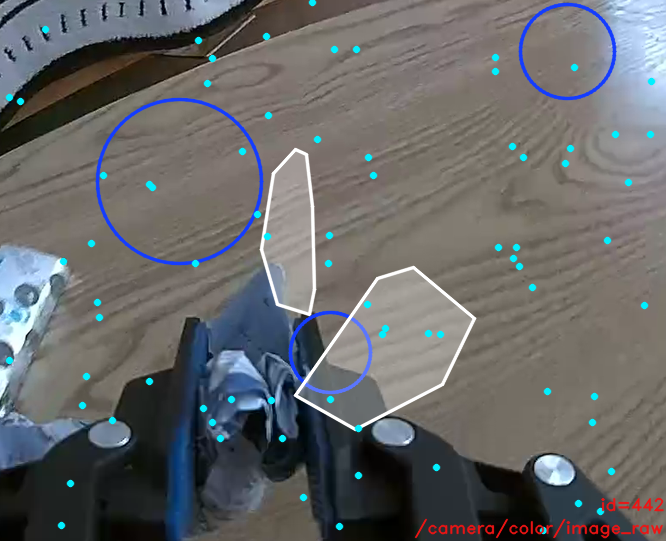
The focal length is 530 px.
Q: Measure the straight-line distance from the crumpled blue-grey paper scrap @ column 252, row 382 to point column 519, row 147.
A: 179 millimetres
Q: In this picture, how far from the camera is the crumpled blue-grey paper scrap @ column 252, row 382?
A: 97 millimetres
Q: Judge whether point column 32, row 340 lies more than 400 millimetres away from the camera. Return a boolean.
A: False
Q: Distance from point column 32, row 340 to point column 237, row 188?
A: 115 millimetres
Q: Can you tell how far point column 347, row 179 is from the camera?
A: 230 millimetres
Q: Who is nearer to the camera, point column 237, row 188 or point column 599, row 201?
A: Point column 599, row 201
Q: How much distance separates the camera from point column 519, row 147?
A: 224 millimetres
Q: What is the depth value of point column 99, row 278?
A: 216 millimetres
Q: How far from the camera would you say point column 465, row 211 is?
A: 207 millimetres
